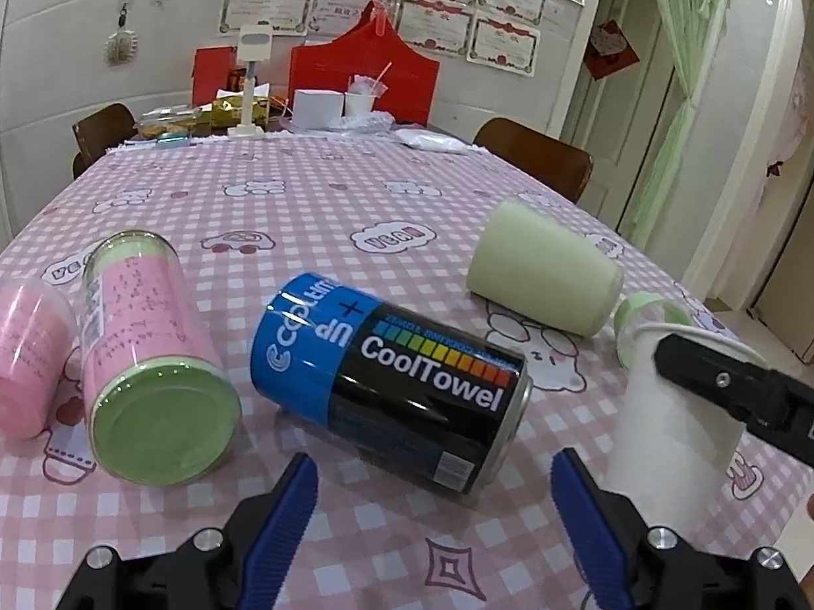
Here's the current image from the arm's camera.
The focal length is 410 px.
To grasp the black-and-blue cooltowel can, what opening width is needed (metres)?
0.059 metres
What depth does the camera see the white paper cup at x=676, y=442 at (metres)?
0.140 metres
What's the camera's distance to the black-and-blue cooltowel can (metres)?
0.149 metres
